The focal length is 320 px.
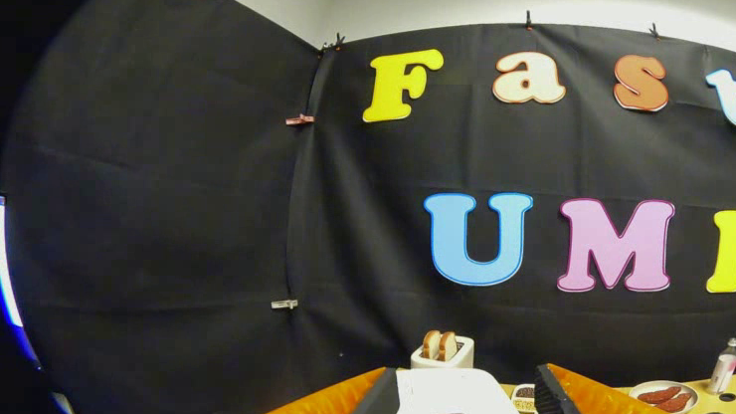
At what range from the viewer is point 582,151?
0.755m

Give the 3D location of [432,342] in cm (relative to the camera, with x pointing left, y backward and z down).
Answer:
(-14.6, -73.5, 39.4)

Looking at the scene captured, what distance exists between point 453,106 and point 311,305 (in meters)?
0.912

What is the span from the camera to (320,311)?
42.93 inches

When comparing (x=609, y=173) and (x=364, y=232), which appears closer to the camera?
(x=609, y=173)

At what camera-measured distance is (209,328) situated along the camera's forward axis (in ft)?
2.693

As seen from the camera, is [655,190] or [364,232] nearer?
[655,190]

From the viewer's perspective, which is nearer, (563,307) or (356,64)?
(563,307)

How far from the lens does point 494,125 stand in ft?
2.936

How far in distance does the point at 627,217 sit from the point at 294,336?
1.205 m

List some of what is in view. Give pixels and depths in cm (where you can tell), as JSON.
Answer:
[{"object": "small bottle", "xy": [725, 364]}, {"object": "small dish", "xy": [524, 399], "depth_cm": 61.6}]

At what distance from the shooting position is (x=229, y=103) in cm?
93.7

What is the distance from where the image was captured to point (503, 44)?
2.991 ft

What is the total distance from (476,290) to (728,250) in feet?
2.743

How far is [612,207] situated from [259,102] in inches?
47.38

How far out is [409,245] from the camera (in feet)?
3.187

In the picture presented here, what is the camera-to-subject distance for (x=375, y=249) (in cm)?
100.8

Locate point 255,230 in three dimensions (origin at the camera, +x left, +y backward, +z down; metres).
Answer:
(0.388, -1.030, 0.081)
